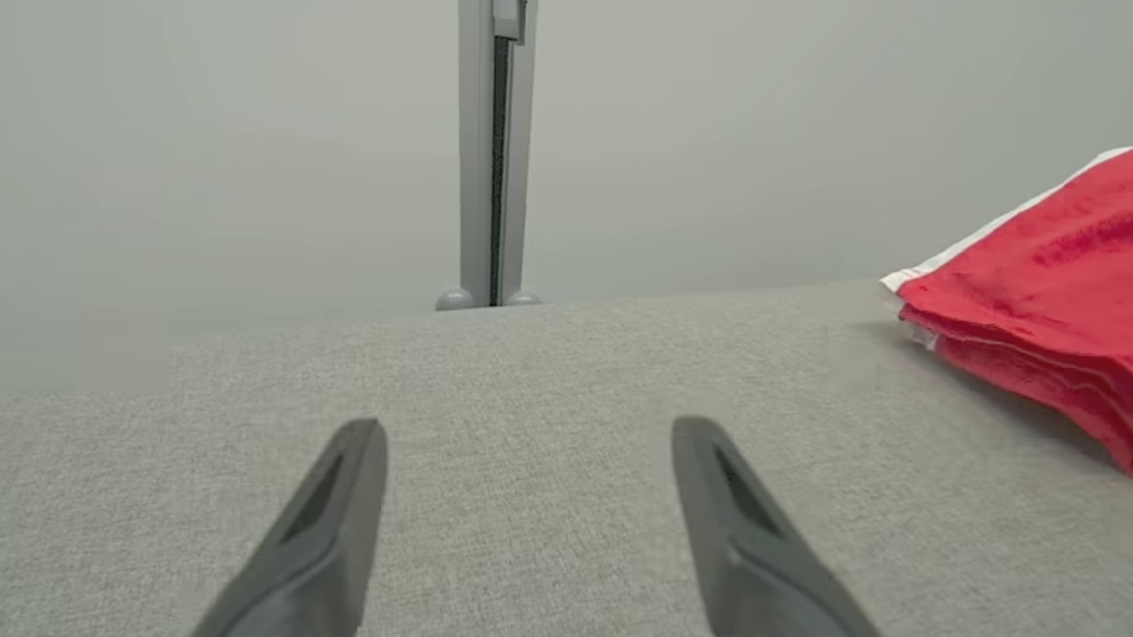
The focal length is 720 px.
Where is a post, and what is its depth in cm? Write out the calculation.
Pixel: (490, 47)
Edge pixels: (459, 66), (532, 69)
Apparent size = √((532 - 459)² + (69 - 66)²) = 73 px
True size ≈ 6.6 cm
Depth = focal length · true size / apparent size = 720 · 6.6 / 73 = 65.1 cm
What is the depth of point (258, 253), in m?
0.681
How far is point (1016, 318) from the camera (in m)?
0.326
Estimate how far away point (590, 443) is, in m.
0.290
